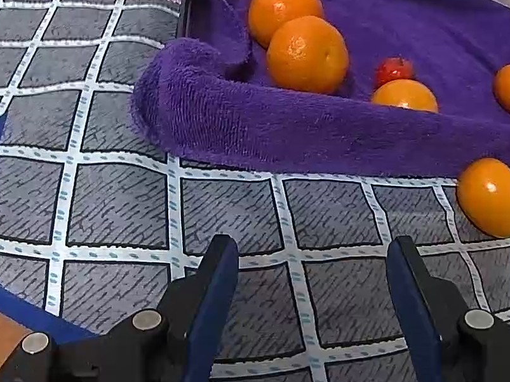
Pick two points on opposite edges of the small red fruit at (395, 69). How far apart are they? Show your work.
Actual span ≈ 2.3 cm
Edge pixels: (374, 76), (412, 65)
Span in pixels = √((412 - 374)² + (76 - 65)²) = 40 px
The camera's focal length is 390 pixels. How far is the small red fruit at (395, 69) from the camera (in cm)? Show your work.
Depth = focal length × actual span / span in pixels = 390 × 2.3 / 40 = 22.4 cm
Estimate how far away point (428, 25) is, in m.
0.321
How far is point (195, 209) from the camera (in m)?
0.138
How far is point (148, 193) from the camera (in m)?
0.134
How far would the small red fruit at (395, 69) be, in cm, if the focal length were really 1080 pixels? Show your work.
Depth = focal length × actual span / span in pixels = 1080 × 2.3 / 40 = 62.1 cm
